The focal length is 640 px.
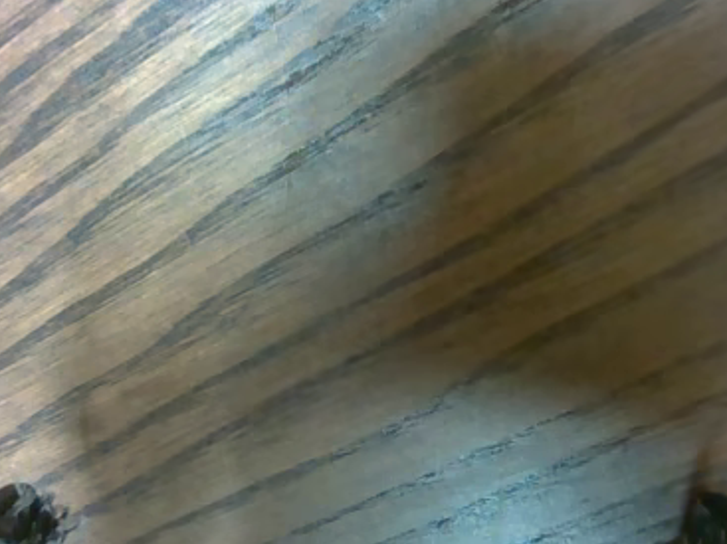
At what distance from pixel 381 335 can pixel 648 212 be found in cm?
4.1

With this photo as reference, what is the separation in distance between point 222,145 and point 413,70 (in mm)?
29

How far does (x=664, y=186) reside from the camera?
0.083 metres

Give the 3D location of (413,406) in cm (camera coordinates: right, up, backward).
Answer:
(0.8, -2.1, -9.8)

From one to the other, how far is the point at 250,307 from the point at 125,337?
0.022 metres

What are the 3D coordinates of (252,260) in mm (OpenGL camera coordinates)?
(-16, 2, -96)

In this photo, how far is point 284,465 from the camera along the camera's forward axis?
0.105m

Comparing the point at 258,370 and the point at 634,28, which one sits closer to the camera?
the point at 634,28

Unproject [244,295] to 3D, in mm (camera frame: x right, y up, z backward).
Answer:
(-18, -4, -97)

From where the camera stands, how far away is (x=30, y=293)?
0.104 metres

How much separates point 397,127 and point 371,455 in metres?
0.051

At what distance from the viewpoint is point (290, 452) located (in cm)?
10.4

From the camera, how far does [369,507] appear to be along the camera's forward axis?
4.09 inches

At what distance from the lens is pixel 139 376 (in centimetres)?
10.4

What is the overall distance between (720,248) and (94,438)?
102mm

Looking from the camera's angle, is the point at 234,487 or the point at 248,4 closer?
the point at 248,4

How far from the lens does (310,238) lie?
93 millimetres

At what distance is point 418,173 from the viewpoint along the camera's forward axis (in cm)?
8.8

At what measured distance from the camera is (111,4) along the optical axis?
0.089 metres
